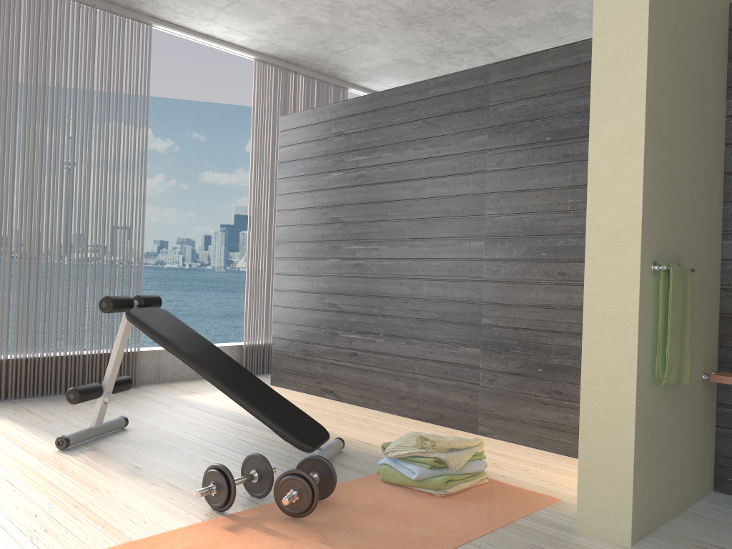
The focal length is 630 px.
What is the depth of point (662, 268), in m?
2.283
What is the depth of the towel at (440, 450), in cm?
280.2
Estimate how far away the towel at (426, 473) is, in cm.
280.6
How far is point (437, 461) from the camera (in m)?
2.787
